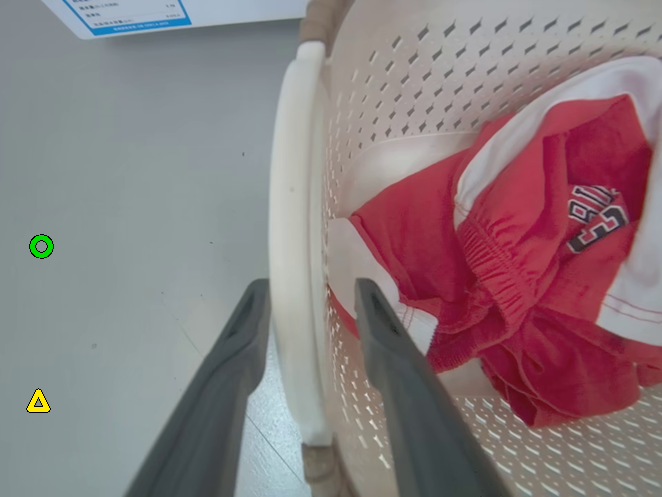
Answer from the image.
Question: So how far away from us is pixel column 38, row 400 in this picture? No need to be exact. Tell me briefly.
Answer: Somewhere near 24 centimetres.

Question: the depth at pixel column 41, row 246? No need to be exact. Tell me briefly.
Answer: 25 centimetres.

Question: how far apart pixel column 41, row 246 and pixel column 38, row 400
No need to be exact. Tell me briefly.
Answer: Around 12 centimetres.

